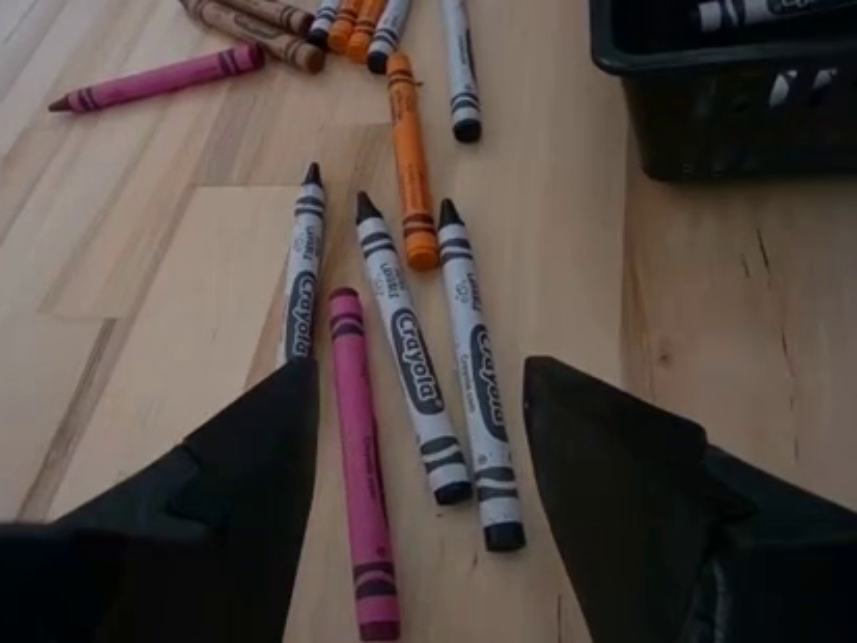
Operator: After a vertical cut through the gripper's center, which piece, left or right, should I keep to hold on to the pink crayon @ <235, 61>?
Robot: Left.
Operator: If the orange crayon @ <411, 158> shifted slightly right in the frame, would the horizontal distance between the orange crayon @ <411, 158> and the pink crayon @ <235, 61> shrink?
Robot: No.
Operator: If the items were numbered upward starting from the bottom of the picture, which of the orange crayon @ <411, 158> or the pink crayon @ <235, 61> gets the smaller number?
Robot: The orange crayon.
